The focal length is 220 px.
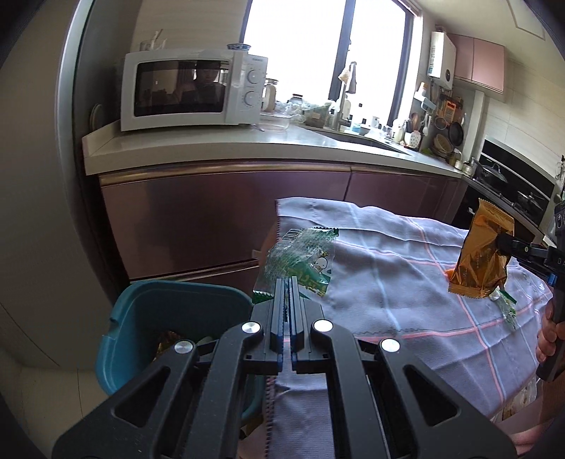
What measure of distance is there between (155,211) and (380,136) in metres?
1.489

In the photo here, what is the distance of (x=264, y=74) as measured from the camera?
1.859 ft

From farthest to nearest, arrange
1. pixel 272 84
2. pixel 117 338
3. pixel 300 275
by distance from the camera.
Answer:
pixel 272 84
pixel 117 338
pixel 300 275

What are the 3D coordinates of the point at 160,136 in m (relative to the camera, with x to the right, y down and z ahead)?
(-0.319, -0.235, 0.456)

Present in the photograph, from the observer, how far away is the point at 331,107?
1001 millimetres

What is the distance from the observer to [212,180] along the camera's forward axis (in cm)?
47.6

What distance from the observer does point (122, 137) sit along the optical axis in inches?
17.08

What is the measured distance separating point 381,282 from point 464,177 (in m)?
1.692

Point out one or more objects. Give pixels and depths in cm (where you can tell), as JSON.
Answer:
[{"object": "clear green snack wrapper", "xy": [300, 260]}, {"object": "blue bin", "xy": [141, 314], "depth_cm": 25.1}, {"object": "blue-grey checked cloth", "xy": [406, 268], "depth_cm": 29.3}, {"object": "white microwave", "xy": [194, 88], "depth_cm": 49.2}]

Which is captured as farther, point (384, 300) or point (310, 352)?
point (384, 300)

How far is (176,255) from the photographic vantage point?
1.772ft

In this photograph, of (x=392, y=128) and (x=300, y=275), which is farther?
(x=392, y=128)

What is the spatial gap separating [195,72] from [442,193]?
1546 millimetres

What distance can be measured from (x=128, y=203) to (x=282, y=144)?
0.395m

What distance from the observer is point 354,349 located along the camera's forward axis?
0.063 meters

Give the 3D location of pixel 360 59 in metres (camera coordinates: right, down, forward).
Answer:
(0.539, -1.197, 1.132)

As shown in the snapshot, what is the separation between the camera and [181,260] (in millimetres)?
557

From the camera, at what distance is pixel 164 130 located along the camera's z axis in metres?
0.525
